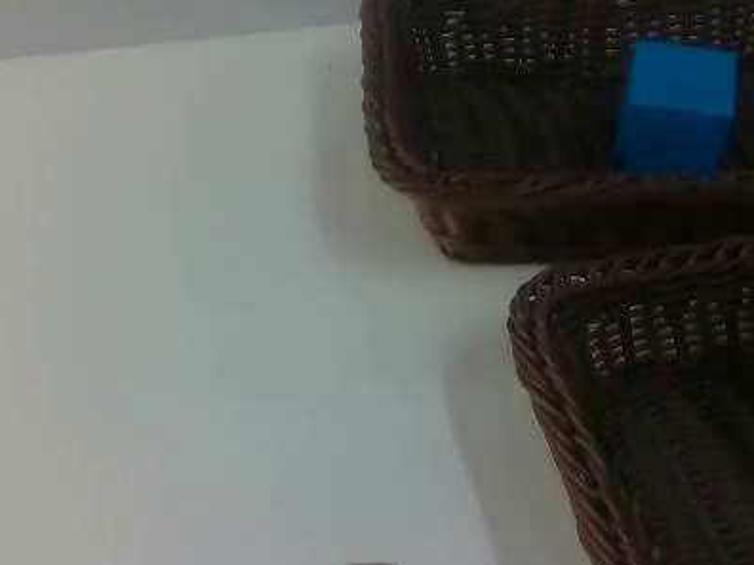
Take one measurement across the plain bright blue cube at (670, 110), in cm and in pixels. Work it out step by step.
Physical size ≈ 5.0 cm
Edges: (623, 105), (732, 117)
Apparent size = √((732 − 623)² + (117 − 105)²) = 110 px
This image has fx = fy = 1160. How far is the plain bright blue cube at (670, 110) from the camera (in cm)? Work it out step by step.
Depth = focal length × physical size / apparent size = 1160 × 5.0 / 110 = 52.7 cm
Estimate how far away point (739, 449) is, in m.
0.485
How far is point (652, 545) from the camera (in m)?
0.452
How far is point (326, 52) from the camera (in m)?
0.705
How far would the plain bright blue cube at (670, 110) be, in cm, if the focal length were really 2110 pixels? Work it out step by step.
Depth = focal length × physical size / apparent size = 2110 × 5.0 / 110 = 95.9 cm
